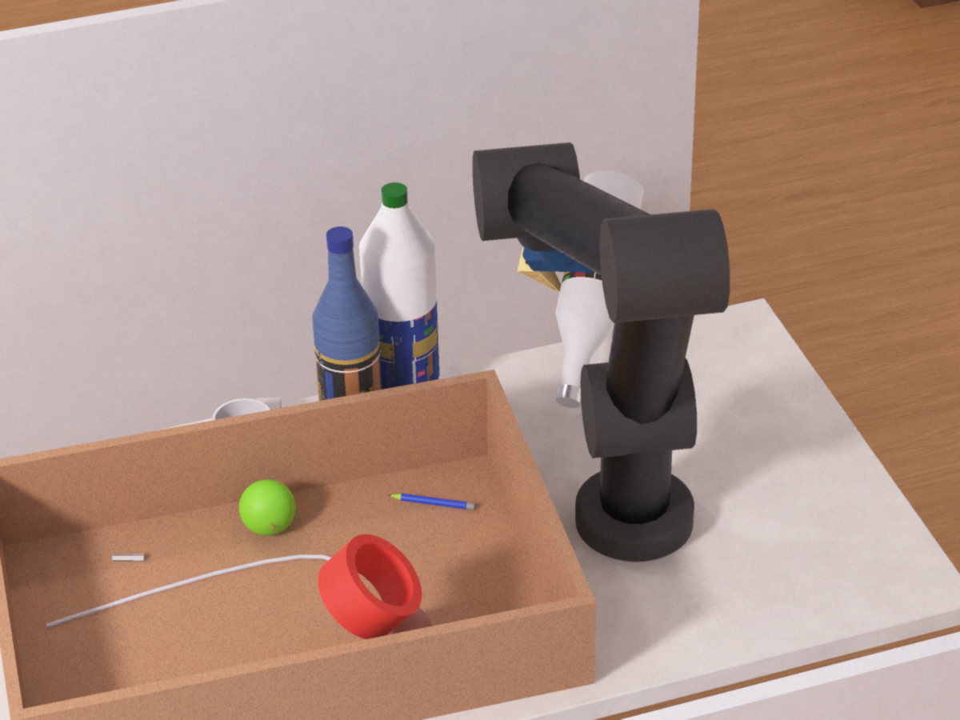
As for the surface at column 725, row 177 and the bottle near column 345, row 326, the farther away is the surface at column 725, row 177.
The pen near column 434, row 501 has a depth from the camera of 2.7 m.
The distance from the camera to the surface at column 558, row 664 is 2.4 m.
